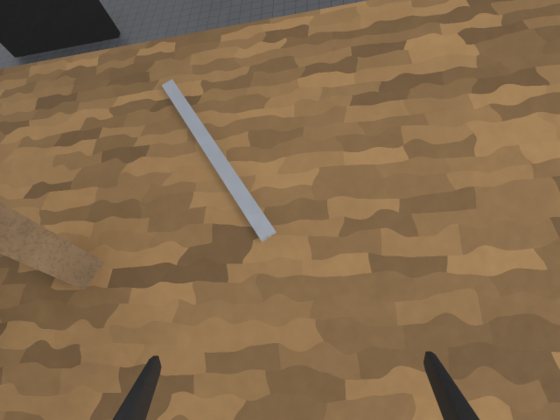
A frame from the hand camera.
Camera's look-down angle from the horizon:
59°
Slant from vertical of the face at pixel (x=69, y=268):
0°
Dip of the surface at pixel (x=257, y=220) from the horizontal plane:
0°
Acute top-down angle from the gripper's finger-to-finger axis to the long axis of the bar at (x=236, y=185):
60°
